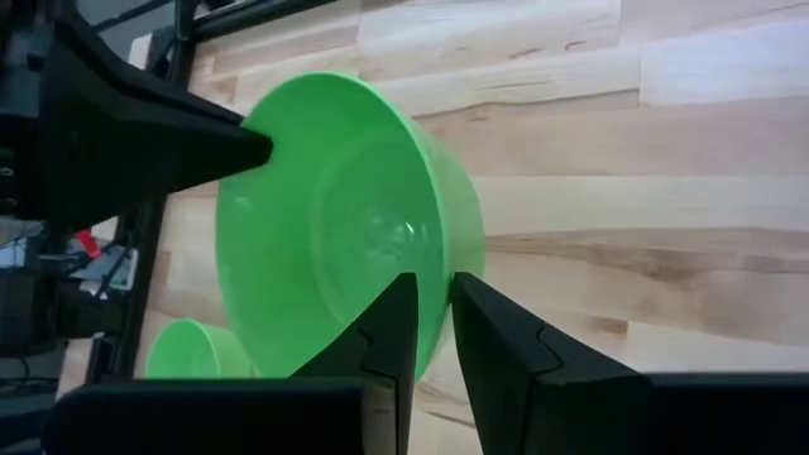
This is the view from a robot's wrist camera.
(1) Would a move to the left bring the gripper in line with the green bowl at column 355, row 212?
Solution: yes
(2) From where this photo was taken, how far away is the green bowl at column 355, row 212, in centimeters?
Solution: about 18.5 cm
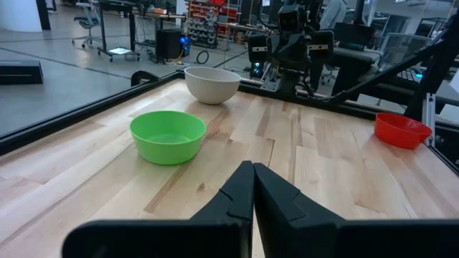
(3) Would a move to the left bring the gripper in line with the green bowl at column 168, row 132?
Solution: yes
(4) From where this photo was taken, how far away is the green bowl, in centimeters?
Solution: about 43.0 cm
